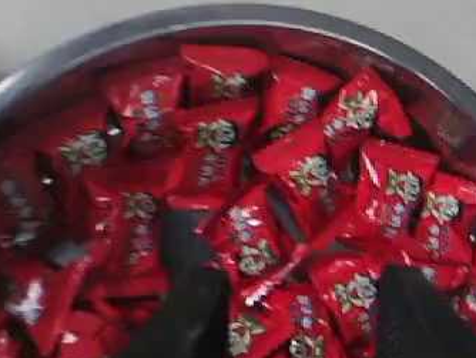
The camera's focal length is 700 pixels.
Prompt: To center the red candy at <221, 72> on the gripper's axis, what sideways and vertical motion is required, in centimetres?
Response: 2.8 centimetres left, 0.7 centimetres up

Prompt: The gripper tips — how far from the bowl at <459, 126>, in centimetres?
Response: approx. 14.5 centimetres

